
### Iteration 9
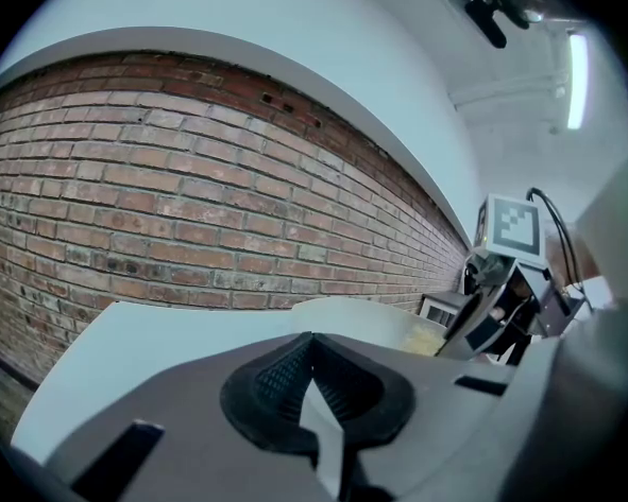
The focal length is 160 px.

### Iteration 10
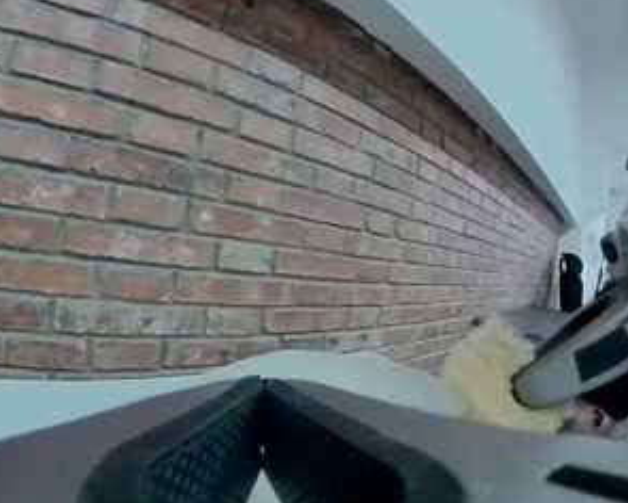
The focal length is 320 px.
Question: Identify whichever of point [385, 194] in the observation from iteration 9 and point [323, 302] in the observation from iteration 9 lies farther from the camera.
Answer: Point [385, 194] in the observation from iteration 9

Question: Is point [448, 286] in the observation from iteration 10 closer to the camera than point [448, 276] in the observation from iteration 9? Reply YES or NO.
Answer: YES

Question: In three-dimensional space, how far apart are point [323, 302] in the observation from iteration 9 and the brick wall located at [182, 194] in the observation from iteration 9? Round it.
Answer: 45 centimetres

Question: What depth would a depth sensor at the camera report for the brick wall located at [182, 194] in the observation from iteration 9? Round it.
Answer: 34 centimetres

